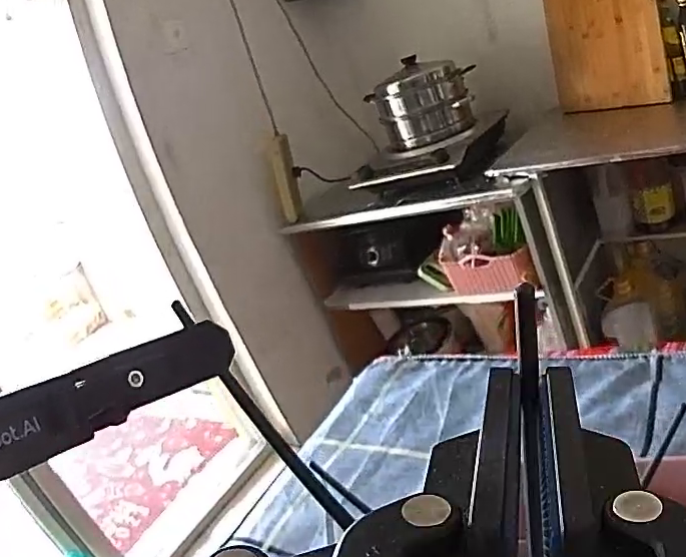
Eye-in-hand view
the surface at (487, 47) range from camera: 1.6m.
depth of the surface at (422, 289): 1.6m.
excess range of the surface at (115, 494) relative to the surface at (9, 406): 2.0m.
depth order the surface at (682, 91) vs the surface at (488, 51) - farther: The surface at (488, 51).
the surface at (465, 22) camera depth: 1.6m.
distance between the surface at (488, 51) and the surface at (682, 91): 0.6m.
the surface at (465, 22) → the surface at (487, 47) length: 0.1m.
